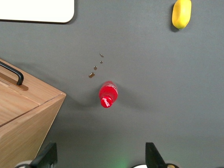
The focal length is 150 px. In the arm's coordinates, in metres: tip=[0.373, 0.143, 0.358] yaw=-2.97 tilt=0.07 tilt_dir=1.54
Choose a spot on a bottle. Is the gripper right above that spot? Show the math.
Bottle: pixel (108, 94)
Going straight down, the gripper lands at: (105, 101)
Offset right in the picture: about 0.007 m
Offset up in the picture: about 0.009 m
Picture right, in the arm's axes = (cos(yaw), sin(yaw)) = (cos(-2.97), sin(-2.97)) = (-0.985, -0.171)
Picture up, in the arm's axes = (-sin(yaw), cos(yaw)) = (0.171, -0.985)
Move = offset right * picture right + offset up * picture up = 0.007 * (-0.985, -0.171) + 0.009 * (0.171, -0.985) = (-0.005, -0.010) m
New position = tip + move = (0.373, 0.143) + (-0.005, -0.010) = (0.368, 0.133) m
Length of the move = sqrt((-0.005)^2 + (-0.010)^2) = 0.011 m
Lined up (within 0.02 m)? 0.011 < 0.02, so yes
